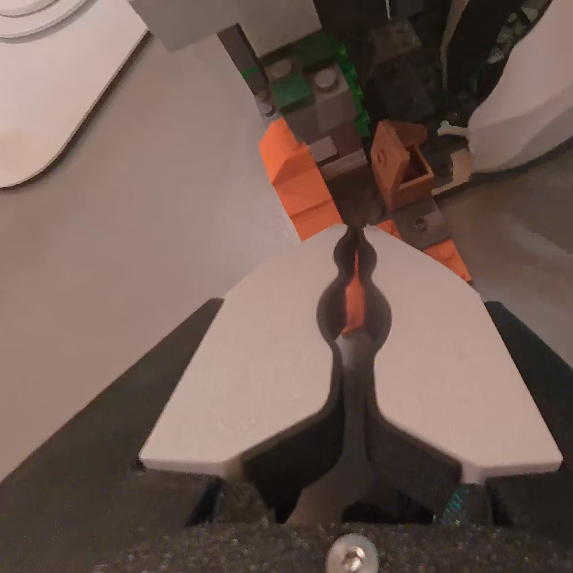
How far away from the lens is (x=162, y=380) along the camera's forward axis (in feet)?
0.268

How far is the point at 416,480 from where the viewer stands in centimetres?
6.9

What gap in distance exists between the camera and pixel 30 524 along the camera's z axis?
0.210 feet

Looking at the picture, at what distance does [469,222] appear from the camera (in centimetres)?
14.5

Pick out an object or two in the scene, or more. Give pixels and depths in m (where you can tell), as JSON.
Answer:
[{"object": "orange base plate", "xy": [351, 304]}, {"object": "brown chest", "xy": [401, 168], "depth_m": 0.125}]

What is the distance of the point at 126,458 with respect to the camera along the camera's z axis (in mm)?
70

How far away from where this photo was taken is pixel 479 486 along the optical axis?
0.059 m
